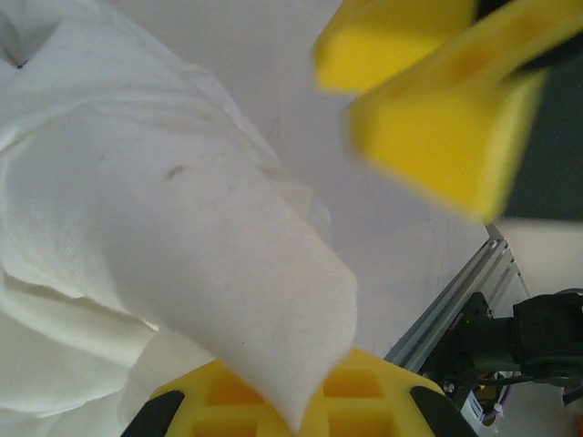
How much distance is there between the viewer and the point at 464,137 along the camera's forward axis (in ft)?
0.234

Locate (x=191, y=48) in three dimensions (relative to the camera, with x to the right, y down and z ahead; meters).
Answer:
(-0.088, -0.149, 0.313)

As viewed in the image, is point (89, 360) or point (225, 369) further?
point (89, 360)

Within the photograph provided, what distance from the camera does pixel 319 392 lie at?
0.062 metres

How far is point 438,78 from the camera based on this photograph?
0.072 m

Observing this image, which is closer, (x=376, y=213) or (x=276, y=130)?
(x=276, y=130)

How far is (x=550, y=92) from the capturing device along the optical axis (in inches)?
2.43

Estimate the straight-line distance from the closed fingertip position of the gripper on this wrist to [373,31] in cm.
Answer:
10.2

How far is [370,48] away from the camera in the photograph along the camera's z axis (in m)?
0.120

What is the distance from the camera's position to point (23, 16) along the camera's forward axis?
0.584 ft

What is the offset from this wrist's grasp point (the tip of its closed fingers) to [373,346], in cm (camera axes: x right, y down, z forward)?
(7.8, 9.1, 25.8)

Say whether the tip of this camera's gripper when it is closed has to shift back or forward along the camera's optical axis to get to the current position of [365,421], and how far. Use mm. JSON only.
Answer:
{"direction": "back", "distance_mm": 34}

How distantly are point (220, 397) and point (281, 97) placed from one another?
0.345 m

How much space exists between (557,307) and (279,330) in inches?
16.79

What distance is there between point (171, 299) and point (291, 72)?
37.3 cm

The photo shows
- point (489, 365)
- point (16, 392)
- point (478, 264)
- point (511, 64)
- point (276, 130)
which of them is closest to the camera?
point (511, 64)

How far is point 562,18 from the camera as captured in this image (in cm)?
6.5

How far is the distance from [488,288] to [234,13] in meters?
0.535

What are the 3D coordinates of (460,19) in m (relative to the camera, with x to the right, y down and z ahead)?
(0.056, -0.066, 0.119)

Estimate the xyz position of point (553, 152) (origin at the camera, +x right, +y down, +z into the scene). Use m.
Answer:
(0.052, -0.013, 0.071)

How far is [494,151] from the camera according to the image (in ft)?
0.229

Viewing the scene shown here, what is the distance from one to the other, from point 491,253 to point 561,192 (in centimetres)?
61.7

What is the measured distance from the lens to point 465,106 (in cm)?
6.7

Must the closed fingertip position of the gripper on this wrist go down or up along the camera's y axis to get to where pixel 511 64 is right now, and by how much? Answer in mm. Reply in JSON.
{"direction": "up", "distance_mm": 62}

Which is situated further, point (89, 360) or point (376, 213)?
point (376, 213)

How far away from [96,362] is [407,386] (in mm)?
171

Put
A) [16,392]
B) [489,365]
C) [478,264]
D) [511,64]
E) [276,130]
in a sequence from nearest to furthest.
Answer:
[511,64] < [16,392] < [276,130] < [489,365] < [478,264]
